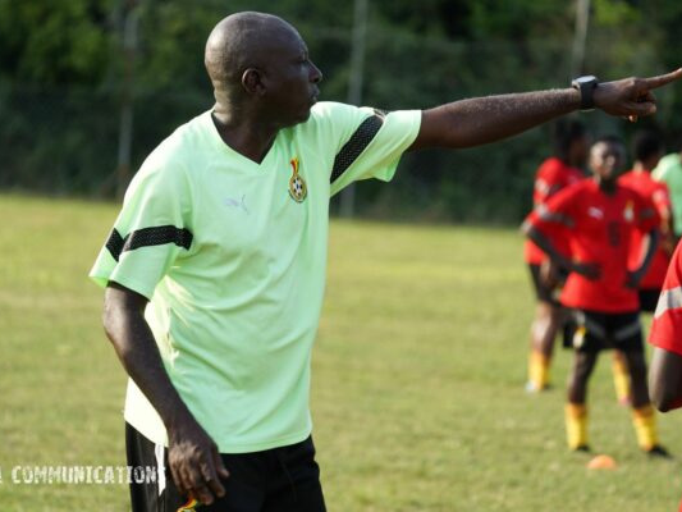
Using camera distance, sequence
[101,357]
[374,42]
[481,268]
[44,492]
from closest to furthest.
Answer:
[44,492]
[101,357]
[481,268]
[374,42]

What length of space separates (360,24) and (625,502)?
4023 cm

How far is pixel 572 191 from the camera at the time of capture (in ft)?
58.9

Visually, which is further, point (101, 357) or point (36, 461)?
point (101, 357)

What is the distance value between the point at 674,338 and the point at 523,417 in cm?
1122

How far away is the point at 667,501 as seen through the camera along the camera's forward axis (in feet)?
45.9

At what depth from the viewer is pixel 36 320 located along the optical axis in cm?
2408

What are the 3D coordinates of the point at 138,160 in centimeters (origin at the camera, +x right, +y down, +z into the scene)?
(-430, -203, 5369)

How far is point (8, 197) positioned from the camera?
51.0m

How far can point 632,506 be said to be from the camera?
13.7 m

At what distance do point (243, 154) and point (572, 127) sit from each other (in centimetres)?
1556

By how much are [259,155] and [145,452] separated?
3.07 ft

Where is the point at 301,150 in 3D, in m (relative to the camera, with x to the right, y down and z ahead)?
(-0.12, -0.32, 7.61)

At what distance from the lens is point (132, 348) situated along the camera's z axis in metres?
6.93

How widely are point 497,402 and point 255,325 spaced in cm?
1186

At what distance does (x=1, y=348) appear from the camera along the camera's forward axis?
20765 mm

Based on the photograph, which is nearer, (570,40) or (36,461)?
(36,461)

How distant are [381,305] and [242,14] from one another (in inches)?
865

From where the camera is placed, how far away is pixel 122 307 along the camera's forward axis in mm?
6992

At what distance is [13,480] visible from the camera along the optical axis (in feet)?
42.5

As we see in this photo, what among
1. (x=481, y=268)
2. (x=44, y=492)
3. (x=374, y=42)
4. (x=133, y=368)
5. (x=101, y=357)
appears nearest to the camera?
(x=133, y=368)

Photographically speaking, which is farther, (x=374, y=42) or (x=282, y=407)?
(x=374, y=42)

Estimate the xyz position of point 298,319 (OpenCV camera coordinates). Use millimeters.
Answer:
(-125, 187, 7457)
